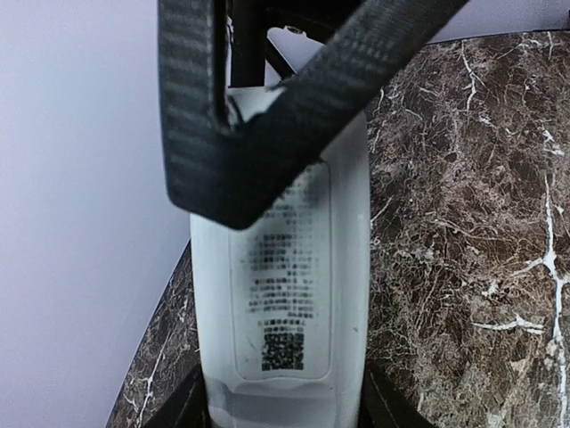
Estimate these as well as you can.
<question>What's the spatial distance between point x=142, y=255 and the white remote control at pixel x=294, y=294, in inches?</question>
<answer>22.4 inches</answer>
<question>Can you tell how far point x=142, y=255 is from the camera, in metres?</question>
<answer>0.567 metres</answer>
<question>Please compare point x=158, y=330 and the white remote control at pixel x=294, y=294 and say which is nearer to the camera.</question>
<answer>the white remote control at pixel x=294, y=294</answer>
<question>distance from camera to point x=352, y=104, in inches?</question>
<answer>1.5 inches</answer>
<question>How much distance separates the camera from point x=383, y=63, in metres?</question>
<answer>0.035 metres</answer>
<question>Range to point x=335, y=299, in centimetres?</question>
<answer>7.2 centimetres</answer>
